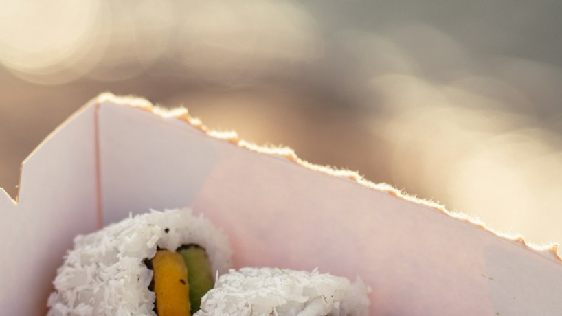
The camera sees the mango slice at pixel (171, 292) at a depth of 0.254 m.
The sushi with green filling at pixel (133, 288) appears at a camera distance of 0.250 m.
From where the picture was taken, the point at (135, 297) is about 0.250 m away.
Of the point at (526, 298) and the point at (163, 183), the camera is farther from the point at (163, 183).
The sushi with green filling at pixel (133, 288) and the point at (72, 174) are 0.038 m apart.
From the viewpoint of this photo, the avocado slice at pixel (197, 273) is 0.264 m away.
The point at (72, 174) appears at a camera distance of 0.273 m.
